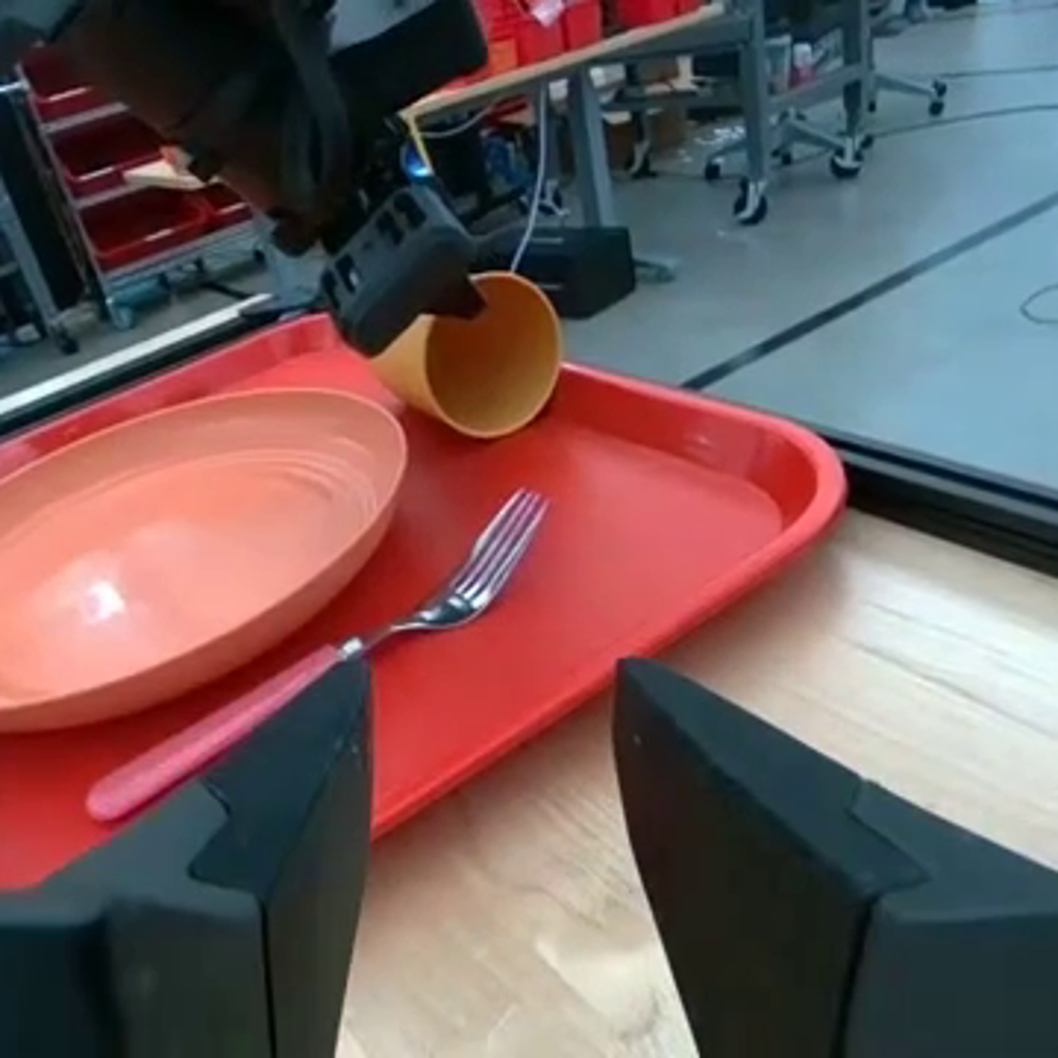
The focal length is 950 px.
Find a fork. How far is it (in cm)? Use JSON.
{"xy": [136, 783], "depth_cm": 30.6}
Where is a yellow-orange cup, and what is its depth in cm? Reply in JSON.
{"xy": [468, 368], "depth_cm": 48.8}
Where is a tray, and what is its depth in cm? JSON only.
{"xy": [692, 486], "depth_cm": 38.9}
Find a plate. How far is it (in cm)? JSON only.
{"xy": [163, 545], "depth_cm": 45.8}
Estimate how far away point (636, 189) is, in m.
4.189
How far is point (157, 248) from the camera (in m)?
4.122
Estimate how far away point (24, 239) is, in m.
3.748
